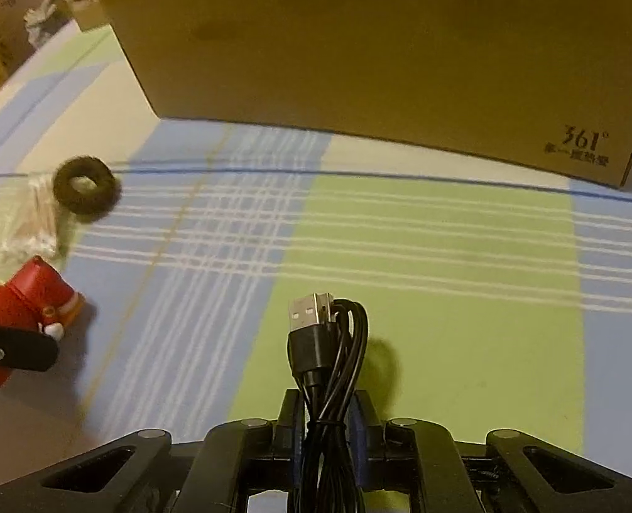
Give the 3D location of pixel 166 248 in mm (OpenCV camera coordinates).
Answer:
(-85, -5, 259)

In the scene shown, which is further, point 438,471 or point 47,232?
point 47,232

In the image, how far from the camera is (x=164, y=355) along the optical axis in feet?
0.70

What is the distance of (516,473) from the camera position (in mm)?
69

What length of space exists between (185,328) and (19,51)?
1.18 meters

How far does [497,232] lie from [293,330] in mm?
130

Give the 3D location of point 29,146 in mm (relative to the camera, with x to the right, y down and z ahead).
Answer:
(-271, -109, 379)

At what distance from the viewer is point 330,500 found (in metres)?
0.11

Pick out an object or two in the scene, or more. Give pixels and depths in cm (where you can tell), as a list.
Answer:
- coiled black USB cable (327, 357)
- open cardboard box (390, 42): 21.8 cm

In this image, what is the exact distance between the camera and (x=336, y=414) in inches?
4.93

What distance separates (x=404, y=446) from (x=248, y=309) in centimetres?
14.0

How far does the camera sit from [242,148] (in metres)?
0.30

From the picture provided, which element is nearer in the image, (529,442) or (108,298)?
(529,442)

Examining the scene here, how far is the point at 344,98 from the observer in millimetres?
263

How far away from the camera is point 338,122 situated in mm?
280

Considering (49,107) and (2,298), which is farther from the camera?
(49,107)

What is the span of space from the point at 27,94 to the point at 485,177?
1.675 feet

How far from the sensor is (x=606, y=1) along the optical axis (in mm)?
149
